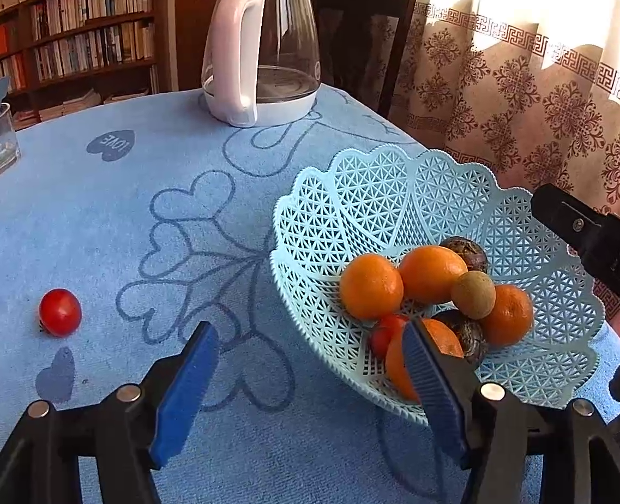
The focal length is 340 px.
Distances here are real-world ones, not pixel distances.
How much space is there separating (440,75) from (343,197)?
0.97 m

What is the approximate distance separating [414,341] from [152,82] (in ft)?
6.26

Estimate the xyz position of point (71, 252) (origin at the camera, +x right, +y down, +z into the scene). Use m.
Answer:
(-0.184, 0.002, 0.212)

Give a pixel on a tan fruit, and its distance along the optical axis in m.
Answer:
(473, 294), 0.167 m

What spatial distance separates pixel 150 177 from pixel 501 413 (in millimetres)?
312

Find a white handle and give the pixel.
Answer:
(226, 51)

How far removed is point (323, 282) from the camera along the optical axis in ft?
0.67

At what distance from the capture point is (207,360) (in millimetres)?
102

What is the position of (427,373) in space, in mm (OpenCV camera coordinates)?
(34, 36, 89)

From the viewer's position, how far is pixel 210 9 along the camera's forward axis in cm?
143.6

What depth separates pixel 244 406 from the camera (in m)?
0.16

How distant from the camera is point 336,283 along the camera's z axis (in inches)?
8.34

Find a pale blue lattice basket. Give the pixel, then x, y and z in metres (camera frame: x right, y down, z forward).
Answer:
[401,206], at (0.072, -0.036, 0.257)

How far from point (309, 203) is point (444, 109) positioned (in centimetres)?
102.5

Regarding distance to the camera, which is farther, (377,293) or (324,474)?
(377,293)

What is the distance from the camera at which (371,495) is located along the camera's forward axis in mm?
127

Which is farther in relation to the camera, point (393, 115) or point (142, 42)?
point (142, 42)

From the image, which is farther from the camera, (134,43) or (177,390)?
(134,43)

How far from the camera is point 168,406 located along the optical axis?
0.07 meters

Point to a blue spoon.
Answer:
(0, 90)

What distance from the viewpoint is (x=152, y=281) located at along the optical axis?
20.5cm
